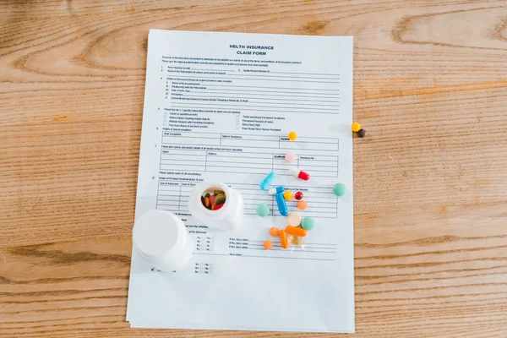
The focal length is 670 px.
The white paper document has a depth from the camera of 650 millimeters.
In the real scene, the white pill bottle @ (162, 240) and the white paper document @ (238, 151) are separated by 120 millimeters, point to point.
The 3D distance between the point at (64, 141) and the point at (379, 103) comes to 310 millimeters.
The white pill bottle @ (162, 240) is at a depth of 589 millimeters.
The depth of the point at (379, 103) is 657 millimeters.
